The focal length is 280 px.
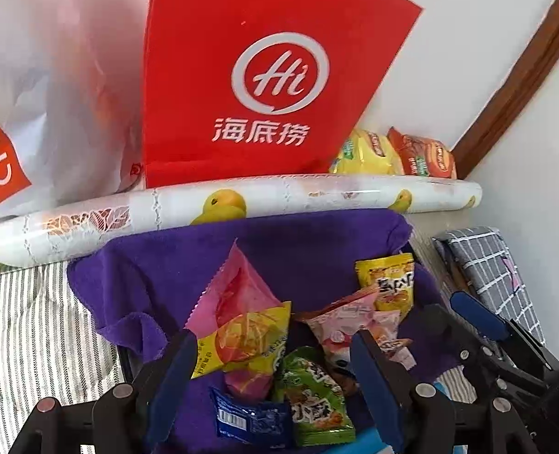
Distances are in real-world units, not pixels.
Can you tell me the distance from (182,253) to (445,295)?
348mm

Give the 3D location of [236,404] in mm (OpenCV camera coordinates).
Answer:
(-27, 113, 153)

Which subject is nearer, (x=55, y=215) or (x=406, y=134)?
(x=55, y=215)

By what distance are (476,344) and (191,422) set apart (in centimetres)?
20.1

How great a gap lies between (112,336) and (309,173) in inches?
10.80

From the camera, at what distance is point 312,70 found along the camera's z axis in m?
0.22

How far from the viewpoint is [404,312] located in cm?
26.0

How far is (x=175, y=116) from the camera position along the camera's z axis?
221mm

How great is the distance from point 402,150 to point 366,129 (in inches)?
3.02

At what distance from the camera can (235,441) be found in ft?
0.54

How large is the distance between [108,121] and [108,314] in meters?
0.17

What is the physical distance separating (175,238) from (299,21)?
0.21m

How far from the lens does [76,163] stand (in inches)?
7.54

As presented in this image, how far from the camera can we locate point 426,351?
0.881 feet

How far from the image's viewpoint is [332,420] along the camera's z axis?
0.16 metres

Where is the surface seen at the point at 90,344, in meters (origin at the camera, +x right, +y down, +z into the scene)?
(-0.158, 0.093, 0.181)

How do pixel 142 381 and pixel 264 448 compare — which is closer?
pixel 142 381

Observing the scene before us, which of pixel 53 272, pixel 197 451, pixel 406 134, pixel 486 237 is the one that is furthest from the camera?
pixel 406 134

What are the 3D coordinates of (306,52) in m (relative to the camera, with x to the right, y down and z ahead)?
(0.023, -0.148, 0.204)

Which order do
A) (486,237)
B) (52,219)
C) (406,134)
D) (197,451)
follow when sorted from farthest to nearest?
(406,134), (486,237), (52,219), (197,451)

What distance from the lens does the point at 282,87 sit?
22.9cm

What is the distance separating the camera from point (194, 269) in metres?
0.24

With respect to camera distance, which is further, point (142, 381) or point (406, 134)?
point (406, 134)
